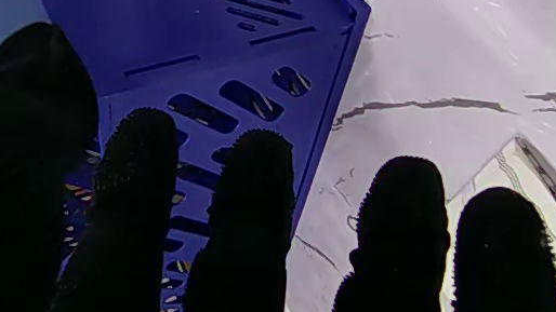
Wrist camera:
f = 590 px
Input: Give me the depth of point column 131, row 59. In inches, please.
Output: Approximately 8.9 inches.
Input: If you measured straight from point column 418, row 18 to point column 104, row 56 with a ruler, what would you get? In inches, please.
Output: approx 4.8 inches
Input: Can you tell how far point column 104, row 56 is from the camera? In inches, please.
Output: I'd say 8.9 inches.
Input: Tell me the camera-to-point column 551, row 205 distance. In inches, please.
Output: It's roughly 7.8 inches from the lens.
